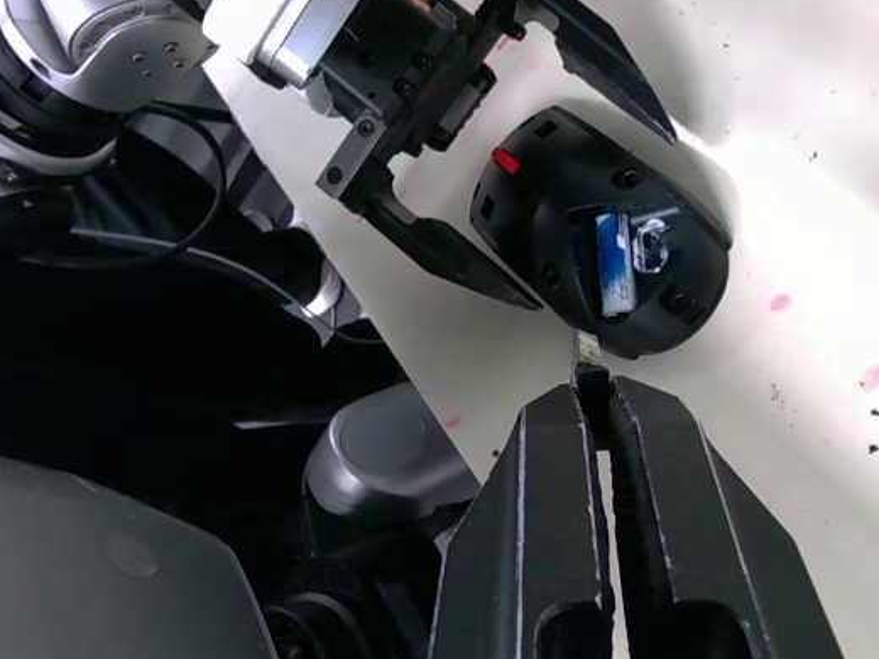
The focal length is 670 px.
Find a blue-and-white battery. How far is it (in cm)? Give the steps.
Pixel: (612, 227)
Endpoints: (612, 213), (620, 312)
Size in pixels = sqrt((620 - 612)^2 + (312 - 213)^2) = 99 px
Actual size: about 3.3 cm
Depth = focal length * actual size / size in pixels = 670 * 3.3 / 99 = 22.3 cm
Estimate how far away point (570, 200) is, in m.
0.230
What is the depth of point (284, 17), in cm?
16.5
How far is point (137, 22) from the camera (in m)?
0.232
